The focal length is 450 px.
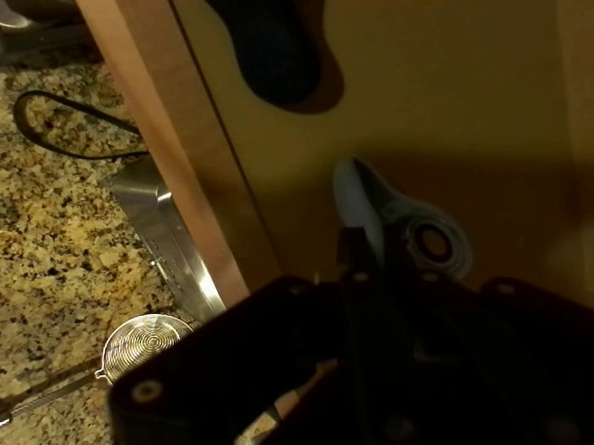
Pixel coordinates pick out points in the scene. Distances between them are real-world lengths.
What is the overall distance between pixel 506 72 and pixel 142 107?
230 mm

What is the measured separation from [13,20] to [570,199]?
54.6 centimetres

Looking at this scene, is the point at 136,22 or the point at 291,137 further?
the point at 291,137

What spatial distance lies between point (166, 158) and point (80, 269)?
20.53 inches

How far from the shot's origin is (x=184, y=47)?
0.168 m

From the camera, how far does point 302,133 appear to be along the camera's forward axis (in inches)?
8.04

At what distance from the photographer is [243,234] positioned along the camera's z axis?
0.627 feet

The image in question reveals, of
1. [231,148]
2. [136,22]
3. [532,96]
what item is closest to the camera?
[136,22]

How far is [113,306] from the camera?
0.669 meters

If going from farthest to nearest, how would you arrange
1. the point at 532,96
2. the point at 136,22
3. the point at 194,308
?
the point at 194,308, the point at 532,96, the point at 136,22

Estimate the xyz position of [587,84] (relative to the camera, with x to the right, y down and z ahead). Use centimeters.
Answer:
(20.7, -9.8, 32.7)

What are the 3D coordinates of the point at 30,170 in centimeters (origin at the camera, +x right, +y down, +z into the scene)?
(-34.8, -6.8, 58.6)

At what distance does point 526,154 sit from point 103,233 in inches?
21.76

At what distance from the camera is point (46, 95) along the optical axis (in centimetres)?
58.7

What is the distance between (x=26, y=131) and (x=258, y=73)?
1.729ft

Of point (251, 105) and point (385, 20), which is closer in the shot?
point (251, 105)

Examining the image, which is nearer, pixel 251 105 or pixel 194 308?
pixel 251 105

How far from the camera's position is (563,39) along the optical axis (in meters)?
0.322

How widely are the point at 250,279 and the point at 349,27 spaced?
0.125 m

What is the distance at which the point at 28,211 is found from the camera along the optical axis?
0.591m

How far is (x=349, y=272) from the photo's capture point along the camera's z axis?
13.3 cm

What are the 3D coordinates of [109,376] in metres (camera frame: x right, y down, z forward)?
(-0.281, 0.230, 0.674)

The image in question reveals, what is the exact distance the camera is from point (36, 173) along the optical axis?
59.2 cm
